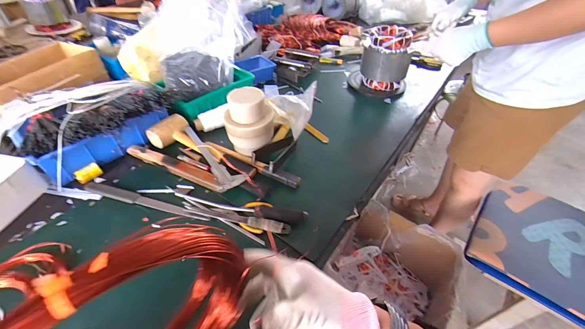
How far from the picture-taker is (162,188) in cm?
58.8

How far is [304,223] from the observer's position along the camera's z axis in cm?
52.5

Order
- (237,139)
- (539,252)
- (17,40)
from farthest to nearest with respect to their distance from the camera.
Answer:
(17,40) → (539,252) → (237,139)

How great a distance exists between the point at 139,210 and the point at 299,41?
956 millimetres

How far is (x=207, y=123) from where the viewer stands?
2.390 ft

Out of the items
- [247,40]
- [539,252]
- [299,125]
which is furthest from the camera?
[539,252]

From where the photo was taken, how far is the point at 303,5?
1.61 metres

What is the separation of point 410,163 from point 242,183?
158.7 centimetres

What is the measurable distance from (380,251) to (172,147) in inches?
31.90

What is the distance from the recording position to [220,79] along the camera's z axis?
0.75 metres

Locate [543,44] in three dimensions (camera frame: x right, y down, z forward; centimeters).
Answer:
(61.0, -29.1, 65.9)

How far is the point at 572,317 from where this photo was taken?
735 millimetres

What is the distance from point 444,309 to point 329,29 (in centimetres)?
122.2

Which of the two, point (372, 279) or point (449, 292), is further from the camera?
point (372, 279)

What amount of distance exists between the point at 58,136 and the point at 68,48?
0.47m

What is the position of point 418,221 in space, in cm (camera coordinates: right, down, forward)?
(72.6, 32.8, 155.6)

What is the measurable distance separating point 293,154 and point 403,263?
2.222 ft

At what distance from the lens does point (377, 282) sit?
95.6cm

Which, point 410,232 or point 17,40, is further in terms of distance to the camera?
point 17,40

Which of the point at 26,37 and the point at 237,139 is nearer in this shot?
the point at 237,139

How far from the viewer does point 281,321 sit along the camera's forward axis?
0.736 ft

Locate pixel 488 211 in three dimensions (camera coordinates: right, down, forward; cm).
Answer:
(74.7, 18.0, 103.4)

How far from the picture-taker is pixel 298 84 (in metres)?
0.97
